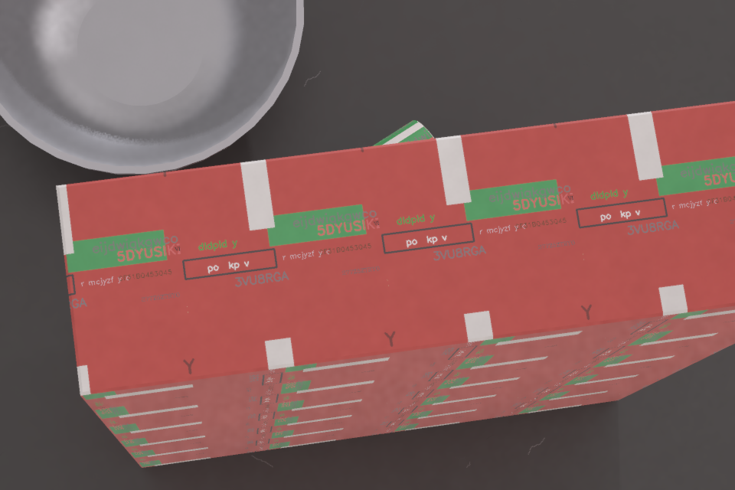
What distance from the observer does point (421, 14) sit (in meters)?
0.763

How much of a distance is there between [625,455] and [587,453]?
0.017 metres

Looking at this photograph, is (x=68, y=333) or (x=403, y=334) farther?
(x=68, y=333)

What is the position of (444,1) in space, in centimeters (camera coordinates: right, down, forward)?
(3.4, -10.9, 76.5)

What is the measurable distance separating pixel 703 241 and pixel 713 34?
33.1cm

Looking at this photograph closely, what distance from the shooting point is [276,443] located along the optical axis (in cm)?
69.3

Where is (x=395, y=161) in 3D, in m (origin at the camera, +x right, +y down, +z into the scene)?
(0.007, -0.022, 0.459)

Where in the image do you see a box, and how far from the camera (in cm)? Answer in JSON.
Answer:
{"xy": [401, 282], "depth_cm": 45.3}

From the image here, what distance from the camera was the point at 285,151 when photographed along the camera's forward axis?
2.449 feet

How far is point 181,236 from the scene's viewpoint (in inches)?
17.75

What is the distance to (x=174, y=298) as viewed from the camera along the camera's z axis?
1.468 ft

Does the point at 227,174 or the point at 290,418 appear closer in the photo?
the point at 227,174

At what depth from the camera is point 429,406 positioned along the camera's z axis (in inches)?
24.75

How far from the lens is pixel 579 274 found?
1.498 ft

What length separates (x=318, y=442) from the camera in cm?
72.3

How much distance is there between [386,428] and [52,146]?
0.176 metres

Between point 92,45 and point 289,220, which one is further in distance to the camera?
point 92,45

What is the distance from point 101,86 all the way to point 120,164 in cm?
5.2
